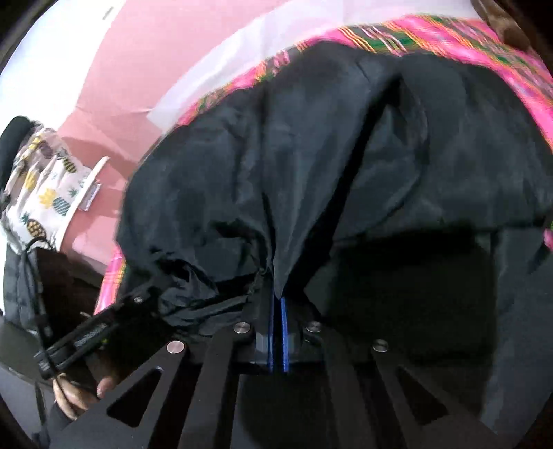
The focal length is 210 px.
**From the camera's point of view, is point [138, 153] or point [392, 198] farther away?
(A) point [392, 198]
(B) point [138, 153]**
B

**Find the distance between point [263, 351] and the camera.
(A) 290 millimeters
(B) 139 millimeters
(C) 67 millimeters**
C

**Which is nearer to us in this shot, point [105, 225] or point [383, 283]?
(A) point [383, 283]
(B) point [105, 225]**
A

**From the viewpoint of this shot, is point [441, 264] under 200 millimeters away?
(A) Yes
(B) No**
A

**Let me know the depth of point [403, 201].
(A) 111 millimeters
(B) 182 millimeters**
A

